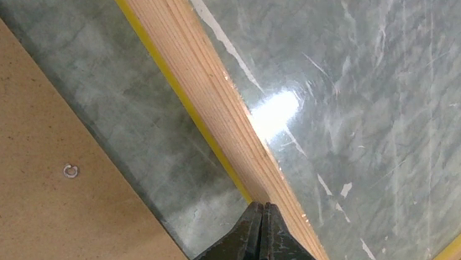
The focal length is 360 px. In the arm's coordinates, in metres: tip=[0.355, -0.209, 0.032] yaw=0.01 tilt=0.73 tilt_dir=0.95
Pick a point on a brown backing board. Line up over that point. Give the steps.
Brown backing board: pixel (14, 216)
Spot straight below the gripper: (250, 196)
Gap right in the picture: about -0.086 m
Gap up in the picture: about 0.008 m, ignoring height (the point only appears below the landing spot because of the viewpoint)
Picture right, in the arm's axes = (cos(yaw), sin(yaw)) = (cos(0.01), sin(0.01)) = (1.000, 0.010)
Picture up, in the arm's axes = (-sin(yaw), cos(yaw)) = (-0.010, 1.000)
Move = gap right * picture right + gap up * picture up = -0.086 * (1.000, 0.010) + 0.008 * (-0.010, 1.000) = (-0.086, 0.007) m
New position = tip + move = (0.355, -0.209) + (-0.086, 0.007) = (0.269, -0.202) m
Distance to move = sqrt((-0.086)^2 + 0.007^2) = 0.086 m
Lined up to begin with (within 0.02 m)? 0.086 >= 0.02, so no
